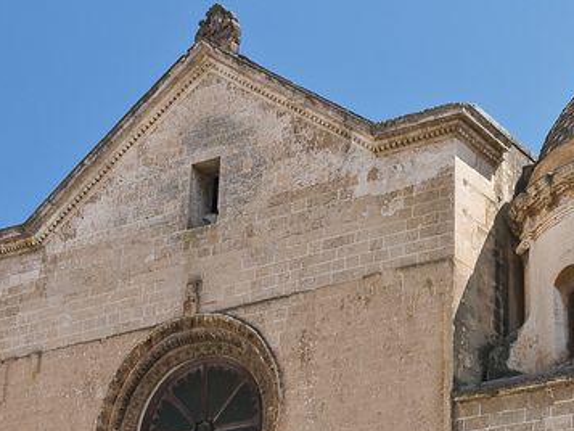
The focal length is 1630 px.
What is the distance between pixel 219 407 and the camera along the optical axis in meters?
21.9

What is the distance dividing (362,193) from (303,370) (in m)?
2.49

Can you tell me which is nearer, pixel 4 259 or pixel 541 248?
pixel 541 248

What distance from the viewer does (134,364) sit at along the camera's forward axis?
22670 mm

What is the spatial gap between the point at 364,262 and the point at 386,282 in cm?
51

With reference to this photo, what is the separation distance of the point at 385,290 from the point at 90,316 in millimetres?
4982

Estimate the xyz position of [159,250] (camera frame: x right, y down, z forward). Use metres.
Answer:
(-1.76, 0.49, 23.32)

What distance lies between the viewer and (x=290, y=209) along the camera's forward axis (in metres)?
22.2

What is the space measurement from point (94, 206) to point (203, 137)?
80.0 inches

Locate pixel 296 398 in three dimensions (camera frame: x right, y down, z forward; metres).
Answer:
(0.12, 2.32, 20.81)

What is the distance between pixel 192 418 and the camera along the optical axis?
22122 millimetres

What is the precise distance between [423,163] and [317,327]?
2526 millimetres

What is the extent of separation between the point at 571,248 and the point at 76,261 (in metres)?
7.55

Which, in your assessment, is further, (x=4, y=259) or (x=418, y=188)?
(x=4, y=259)

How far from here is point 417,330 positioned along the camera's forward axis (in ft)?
65.9

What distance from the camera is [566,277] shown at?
68.4 feet

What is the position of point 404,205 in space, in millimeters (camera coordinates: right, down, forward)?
(1507, -140, 21093)

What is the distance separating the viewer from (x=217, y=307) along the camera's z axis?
2229 cm

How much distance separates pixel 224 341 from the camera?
72.7ft

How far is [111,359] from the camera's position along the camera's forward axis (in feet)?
75.4
